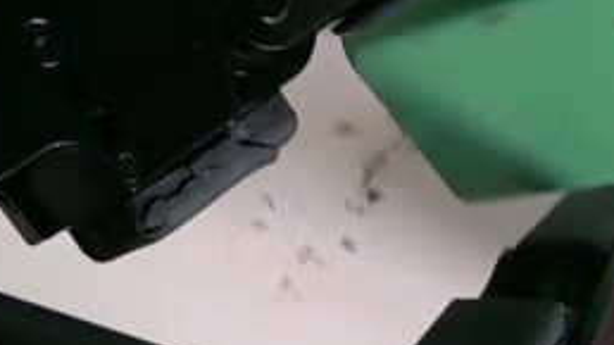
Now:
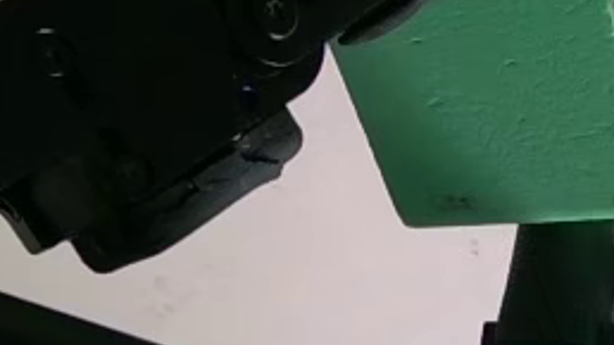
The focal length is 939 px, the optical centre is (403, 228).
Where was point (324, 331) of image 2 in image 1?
out of view
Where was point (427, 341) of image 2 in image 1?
out of view
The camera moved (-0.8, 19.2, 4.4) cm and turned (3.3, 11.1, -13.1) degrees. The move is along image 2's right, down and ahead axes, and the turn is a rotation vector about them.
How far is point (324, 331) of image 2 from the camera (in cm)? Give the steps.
In image 1: out of view, so can't triangulate
Depth ~ 44.7 cm
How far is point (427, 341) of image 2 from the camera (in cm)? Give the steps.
In image 1: out of view, so can't triangulate
Depth ~ 42.9 cm
